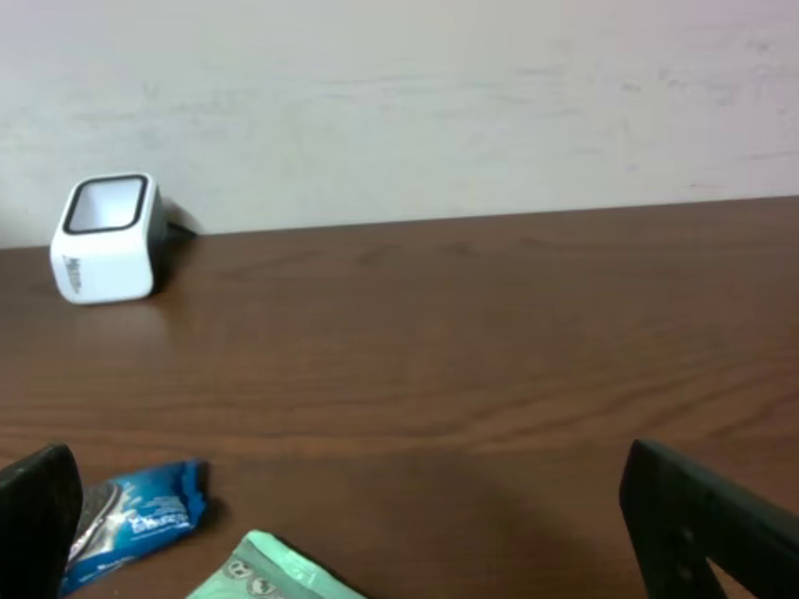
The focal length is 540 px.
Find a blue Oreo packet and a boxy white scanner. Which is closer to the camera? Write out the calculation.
Blue Oreo packet: pixel (142, 508), depth ≈ 26.6 cm
Boxy white scanner: pixel (109, 240), depth ≈ 48.2 cm
Depths: 26.6 < 48.2
Answer: blue Oreo packet
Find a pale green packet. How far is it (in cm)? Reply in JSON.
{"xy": [268, 573], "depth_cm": 24.5}
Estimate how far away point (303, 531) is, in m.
0.282
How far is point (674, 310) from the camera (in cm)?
43.4
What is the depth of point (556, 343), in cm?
40.4
